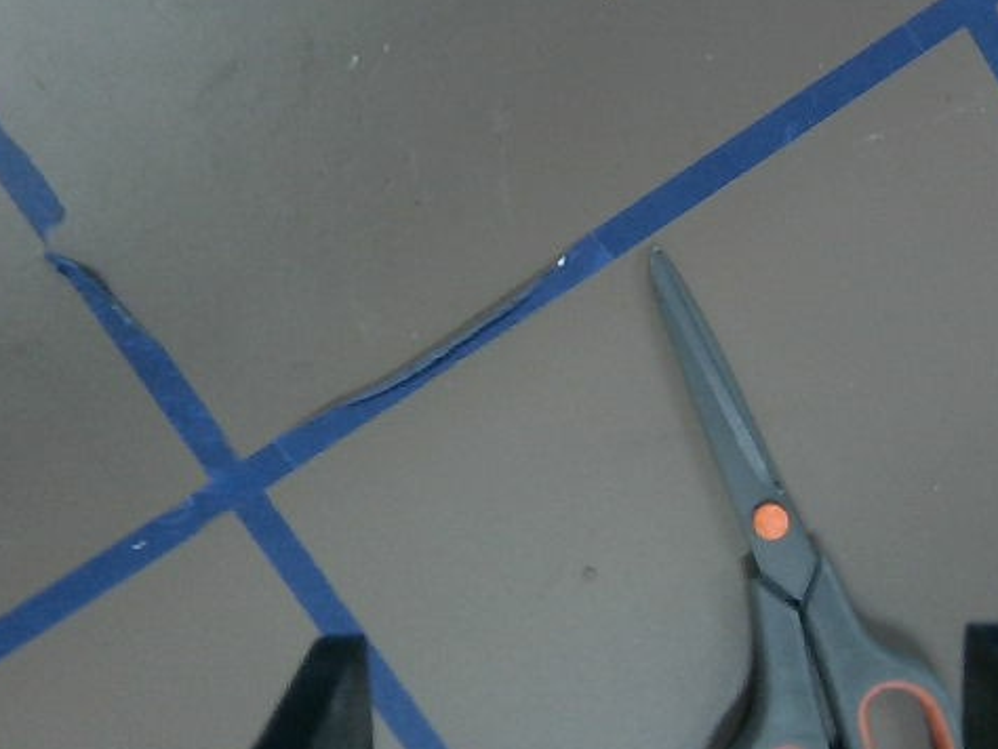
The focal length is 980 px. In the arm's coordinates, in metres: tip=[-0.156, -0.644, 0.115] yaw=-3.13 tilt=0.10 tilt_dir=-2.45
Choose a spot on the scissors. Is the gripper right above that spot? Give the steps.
Scissors: at (820, 670)
Spot straight below the gripper: (603, 489)
Gap right in the image ~ 0.058 m
Gap up in the image ~ -0.051 m
Image right, in the arm's axes = (cos(yaw), sin(yaw)) = (cos(-3.13), sin(-3.13)) = (-1.000, -0.012)
Image up, in the arm's axes = (-sin(yaw), cos(yaw)) = (0.012, -1.000)
Move = gap right * image right + gap up * image up = 0.058 * (-1.000, -0.012) + (-0.051) * (0.012, -1.000) = (-0.059, 0.050) m
Goal = tip + move = (-0.156, -0.644) + (-0.059, 0.050) = (-0.215, -0.594) m
Distance to move = sqrt((-0.059)**2 + 0.050**2) = 0.077 m
Lined up (within 0.02 m)? 0.077 >= 0.02, so no
